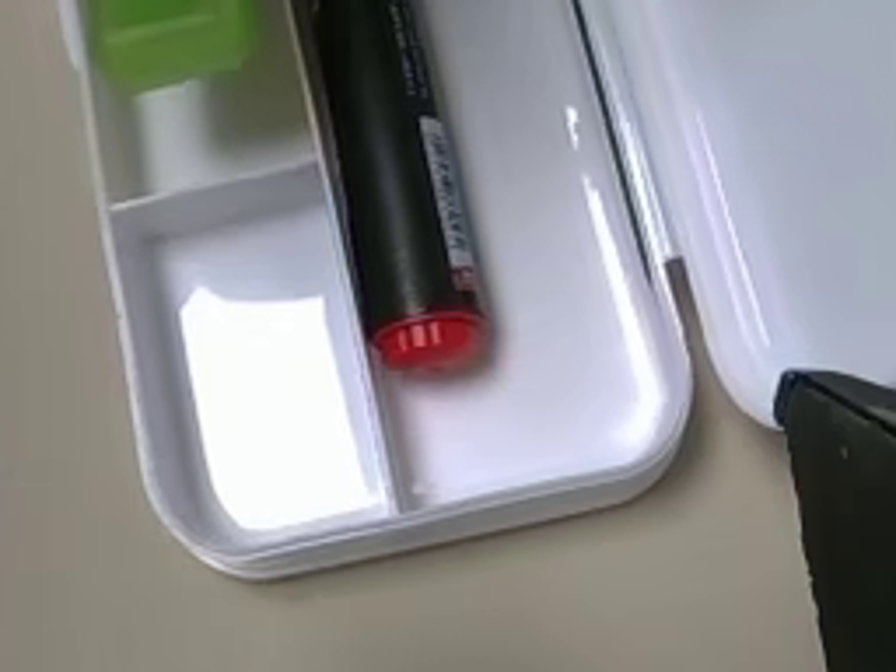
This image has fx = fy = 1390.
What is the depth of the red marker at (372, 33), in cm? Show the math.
Physical size ~ 1.7 cm
Endpoints: (315, 44), (418, 26)
Size in pixels = sqrt((418 - 315)**2 + (44 - 26)**2) = 105 px
Distance from the camera = focal length * physical size / size in pixels = 1390 * 1.7 / 105 = 22.5 cm
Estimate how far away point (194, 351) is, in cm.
23.2
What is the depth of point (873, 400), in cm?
11.0
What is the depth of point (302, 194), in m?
0.233
